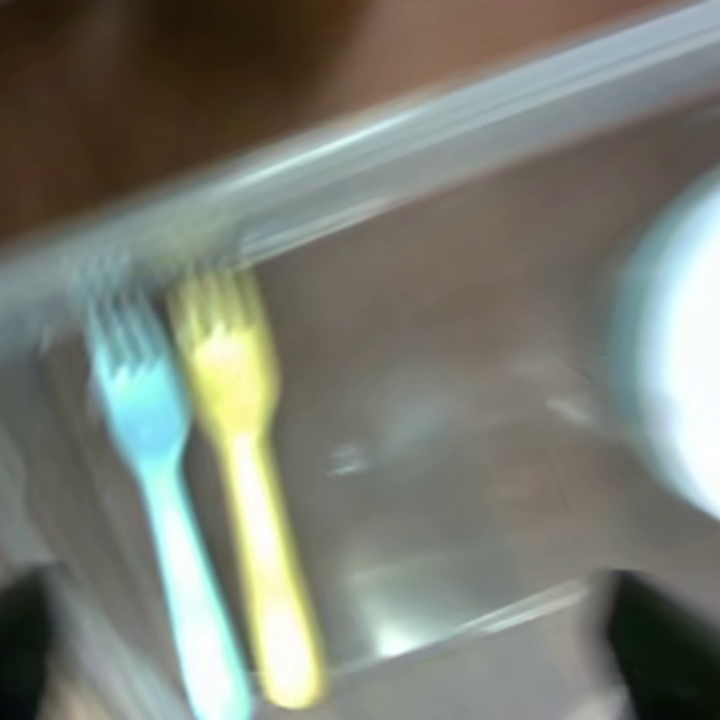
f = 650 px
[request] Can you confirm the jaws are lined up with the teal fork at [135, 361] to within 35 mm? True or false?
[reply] False
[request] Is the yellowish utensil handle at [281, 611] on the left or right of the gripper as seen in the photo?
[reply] Left
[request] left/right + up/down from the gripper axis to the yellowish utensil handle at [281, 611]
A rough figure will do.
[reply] 0.02 m left, 0.10 m down
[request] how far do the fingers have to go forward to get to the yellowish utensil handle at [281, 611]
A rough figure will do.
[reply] 0.10 m
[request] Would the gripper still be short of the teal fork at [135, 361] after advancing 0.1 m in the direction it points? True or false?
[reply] True
